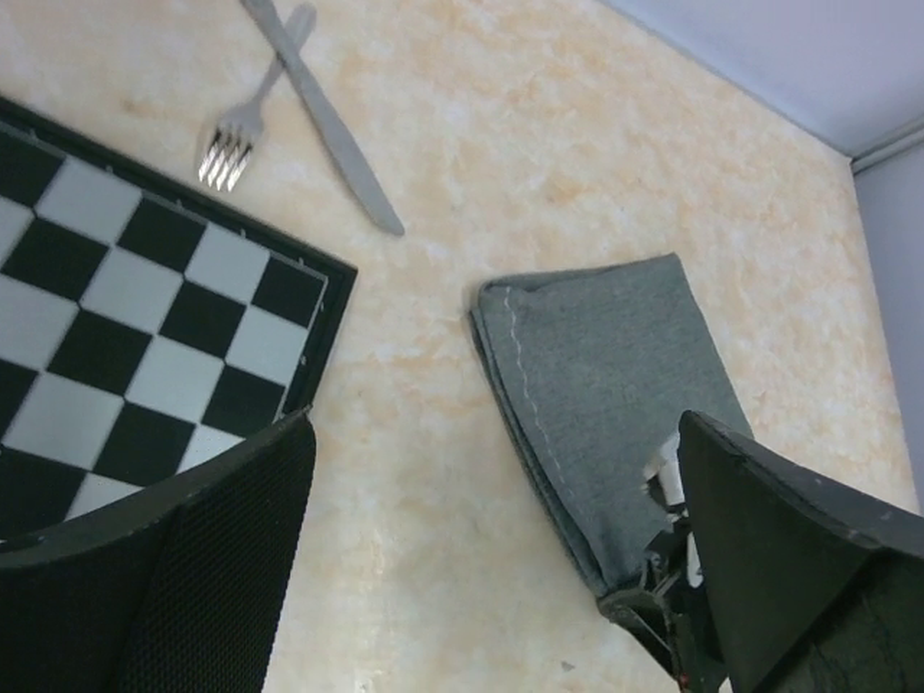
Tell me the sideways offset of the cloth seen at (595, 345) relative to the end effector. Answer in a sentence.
In the left-right direction, the cloth is displaced from the claw by 80 mm to the right.

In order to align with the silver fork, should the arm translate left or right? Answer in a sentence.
In the photo, the silver fork is found to the left of the gripper.

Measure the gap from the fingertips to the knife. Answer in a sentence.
Measured from the fingertips, the knife is 339 mm away.

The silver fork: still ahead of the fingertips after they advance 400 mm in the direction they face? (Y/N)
N

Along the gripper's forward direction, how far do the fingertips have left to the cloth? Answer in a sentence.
The forward distance from the fingertips along the approach axis to the cloth is 247 mm.

